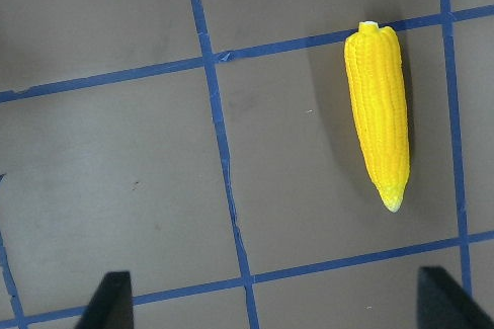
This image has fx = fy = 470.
What gripper opening do I need for the corn, in centimeters? Format: JSON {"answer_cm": 5}
For this image, determine the depth of the corn. (in centimeters) Format: JSON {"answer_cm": 42}
Give me a length estimate for the corn. (in centimeters) Format: JSON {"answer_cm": 19}
